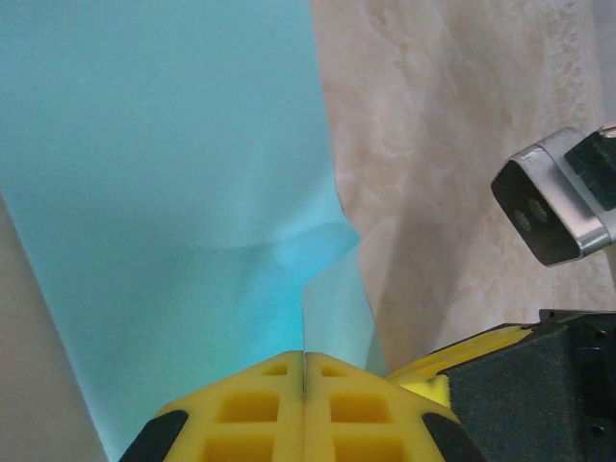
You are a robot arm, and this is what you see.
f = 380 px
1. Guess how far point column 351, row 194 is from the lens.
Around 14.8cm.
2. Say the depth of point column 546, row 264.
15.2cm or so.
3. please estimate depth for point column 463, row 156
I'd say 21.7cm.
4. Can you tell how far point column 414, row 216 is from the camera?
Around 17.7cm.
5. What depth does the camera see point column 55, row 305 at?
The camera is 8.0cm from point column 55, row 305.
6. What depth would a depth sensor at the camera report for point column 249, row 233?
Depth: 11.5cm.
